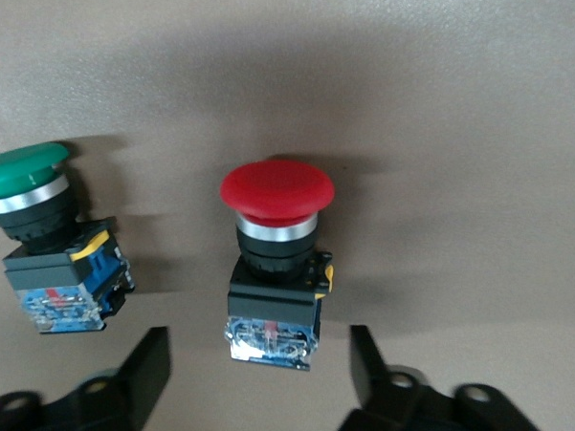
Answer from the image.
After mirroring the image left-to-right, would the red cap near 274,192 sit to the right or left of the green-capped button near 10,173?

left

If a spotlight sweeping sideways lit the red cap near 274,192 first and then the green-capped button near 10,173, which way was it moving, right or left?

left

